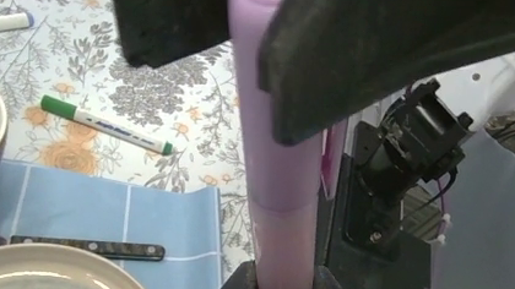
Which way should the wrist shift in the image, left or right, to go from hovering above the pink pen @ (283, 174) to hovering above the green-ended pen @ (55, 107)? Left
Asked to hand over the left-hand one of the two as seen in the picture, which would you give, the green-ended pen @ (55, 107) or the pink pen @ (283, 174)? The green-ended pen
If you scatter-plot the objects' pixel coordinates on matplotlib's default y-up axes without inverting them, which of the pink pen @ (283, 174) or the green-ended pen @ (55, 107) is plotted lower? The green-ended pen
Which direction should the pink pen @ (283, 174) be pushed, away from the camera or toward the camera, so it ends up the same distance from the lens as the green-ended pen @ (55, 107)? Away from the camera
If a second camera were placed far out along the first camera's view direction, facing back at it, which object would it see as closer, the pink pen @ (283, 174) or the green-ended pen @ (55, 107)? The green-ended pen
